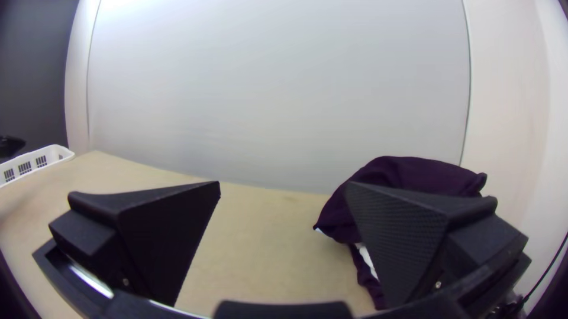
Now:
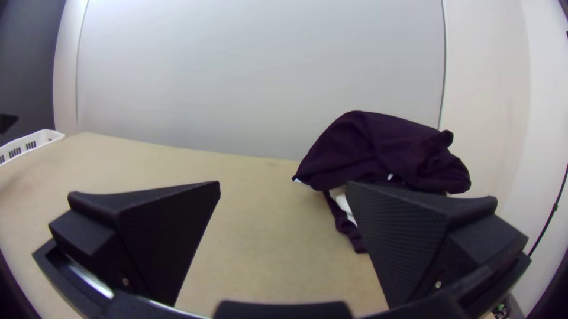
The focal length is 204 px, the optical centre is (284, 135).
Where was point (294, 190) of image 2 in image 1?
[315, 237]
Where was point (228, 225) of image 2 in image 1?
[241, 278]
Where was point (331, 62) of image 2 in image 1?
[354, 83]
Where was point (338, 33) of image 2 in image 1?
[362, 51]
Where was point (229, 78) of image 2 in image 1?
[244, 100]
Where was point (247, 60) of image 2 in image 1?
[263, 80]
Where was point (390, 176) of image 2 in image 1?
hidden
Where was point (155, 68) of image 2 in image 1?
[166, 86]
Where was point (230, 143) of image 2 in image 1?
[246, 168]
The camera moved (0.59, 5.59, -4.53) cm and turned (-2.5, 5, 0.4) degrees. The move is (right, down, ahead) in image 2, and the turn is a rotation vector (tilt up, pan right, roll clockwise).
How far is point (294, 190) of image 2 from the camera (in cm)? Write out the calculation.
Match in image 1: (315, 237)
Lens distortion: too large to triangulate
Estimated depth ≈ 40.0 cm
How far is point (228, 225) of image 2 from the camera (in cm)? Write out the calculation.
Match in image 1: (241, 278)
Lens distortion: too large to triangulate
Estimated depth ≈ 27.4 cm
